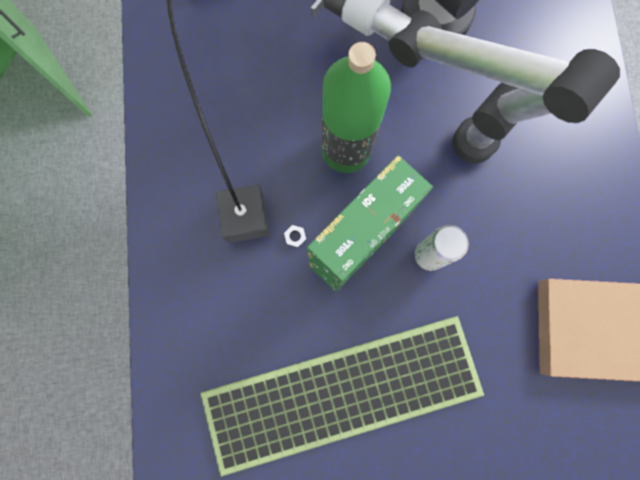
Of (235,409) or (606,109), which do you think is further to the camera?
(606,109)

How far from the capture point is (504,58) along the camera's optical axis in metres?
0.645

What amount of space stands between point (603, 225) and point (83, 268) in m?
1.630

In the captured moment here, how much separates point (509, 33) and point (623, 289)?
0.493m

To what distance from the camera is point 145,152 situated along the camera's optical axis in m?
0.869

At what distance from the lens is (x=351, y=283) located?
0.833 metres

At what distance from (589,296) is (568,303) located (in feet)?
0.119

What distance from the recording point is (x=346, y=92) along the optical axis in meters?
0.609

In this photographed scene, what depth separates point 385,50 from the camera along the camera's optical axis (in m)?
0.904

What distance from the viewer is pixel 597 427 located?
0.796 metres

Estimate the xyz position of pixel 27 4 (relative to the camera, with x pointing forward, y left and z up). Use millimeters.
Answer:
(1948, 1151, 927)

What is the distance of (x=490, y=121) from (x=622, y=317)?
0.381m

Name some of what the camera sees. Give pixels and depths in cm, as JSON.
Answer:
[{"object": "can", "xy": [441, 247], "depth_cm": 70.8}, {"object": "nut", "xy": [292, 230], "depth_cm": 83.0}]

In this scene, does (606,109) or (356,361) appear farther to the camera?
(606,109)

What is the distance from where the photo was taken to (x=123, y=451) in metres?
1.674

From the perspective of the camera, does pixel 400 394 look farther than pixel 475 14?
No

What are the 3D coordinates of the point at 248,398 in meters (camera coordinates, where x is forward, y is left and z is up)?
(0.785, 0.113, -0.251)

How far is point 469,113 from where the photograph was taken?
2.901 ft
